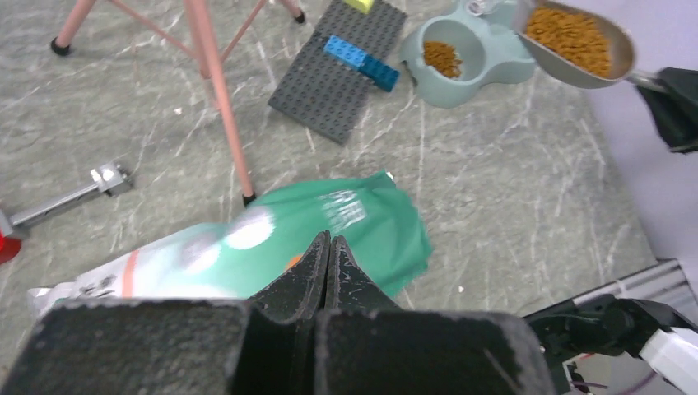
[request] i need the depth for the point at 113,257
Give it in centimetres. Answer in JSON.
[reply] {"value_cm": 44.5}
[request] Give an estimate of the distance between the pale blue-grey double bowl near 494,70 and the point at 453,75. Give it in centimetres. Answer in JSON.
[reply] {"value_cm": 7.1}
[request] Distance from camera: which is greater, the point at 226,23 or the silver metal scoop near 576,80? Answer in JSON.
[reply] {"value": "point at 226,23"}
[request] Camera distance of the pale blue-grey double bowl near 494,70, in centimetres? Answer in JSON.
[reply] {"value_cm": 62.8}
